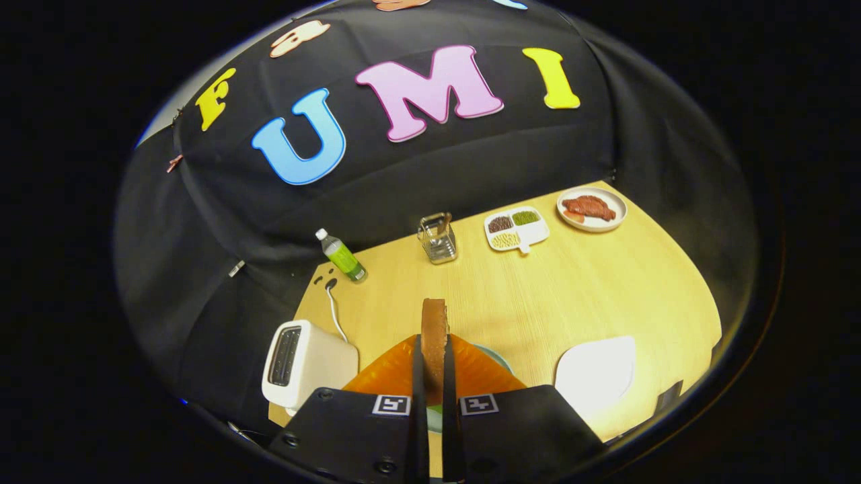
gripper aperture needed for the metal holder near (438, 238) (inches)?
approximately 3.4 inches

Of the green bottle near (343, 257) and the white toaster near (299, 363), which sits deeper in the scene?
the green bottle

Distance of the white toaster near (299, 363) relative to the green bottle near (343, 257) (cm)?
approximately 37.6 centimetres

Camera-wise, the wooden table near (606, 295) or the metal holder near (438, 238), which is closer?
the wooden table

